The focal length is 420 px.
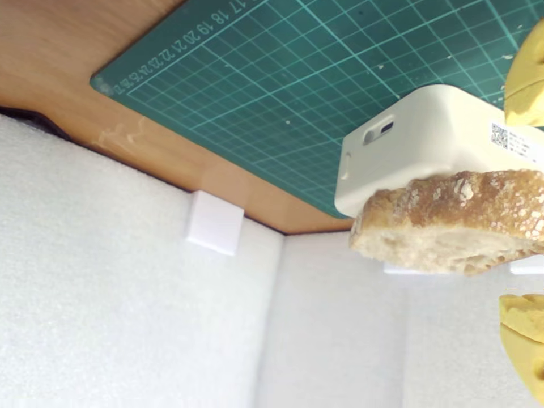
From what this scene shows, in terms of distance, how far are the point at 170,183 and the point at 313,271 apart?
218 mm

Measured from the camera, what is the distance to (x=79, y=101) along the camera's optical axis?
360 millimetres

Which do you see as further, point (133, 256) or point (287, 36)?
point (133, 256)

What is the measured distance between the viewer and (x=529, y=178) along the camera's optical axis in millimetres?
200

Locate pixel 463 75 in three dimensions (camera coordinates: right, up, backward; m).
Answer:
(0.109, 0.073, -0.245)

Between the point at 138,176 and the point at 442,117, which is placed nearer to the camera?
the point at 442,117

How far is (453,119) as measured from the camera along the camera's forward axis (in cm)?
24.7

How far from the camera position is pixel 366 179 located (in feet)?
0.934

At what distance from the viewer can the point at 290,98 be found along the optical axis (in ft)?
0.975

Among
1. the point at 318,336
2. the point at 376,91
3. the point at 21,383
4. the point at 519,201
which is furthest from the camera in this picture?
the point at 318,336

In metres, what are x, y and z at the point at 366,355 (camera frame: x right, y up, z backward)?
(0.108, -0.172, -0.481)

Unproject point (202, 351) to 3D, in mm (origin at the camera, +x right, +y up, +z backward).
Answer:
(-84, -178, -513)

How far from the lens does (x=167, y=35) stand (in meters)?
0.261

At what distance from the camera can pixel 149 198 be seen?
0.480 meters

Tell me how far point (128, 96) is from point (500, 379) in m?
0.404

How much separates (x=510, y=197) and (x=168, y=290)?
0.383m

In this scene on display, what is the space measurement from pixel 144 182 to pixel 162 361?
20.2 centimetres

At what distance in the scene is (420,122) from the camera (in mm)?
254

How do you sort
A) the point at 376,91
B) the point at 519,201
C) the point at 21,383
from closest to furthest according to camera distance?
the point at 519,201, the point at 376,91, the point at 21,383

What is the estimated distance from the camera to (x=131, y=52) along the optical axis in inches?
11.12

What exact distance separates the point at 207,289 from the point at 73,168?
0.207m

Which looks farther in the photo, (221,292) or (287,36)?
(221,292)

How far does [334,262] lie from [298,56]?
13.36 inches
